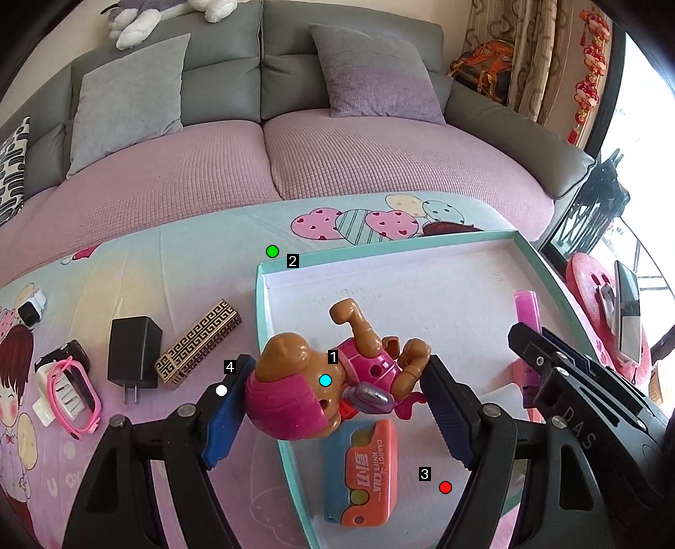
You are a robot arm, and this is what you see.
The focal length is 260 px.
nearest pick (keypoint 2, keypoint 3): keypoint 3
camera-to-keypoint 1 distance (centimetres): 9.0
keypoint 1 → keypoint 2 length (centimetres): 18.0
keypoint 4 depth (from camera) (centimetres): 8.3
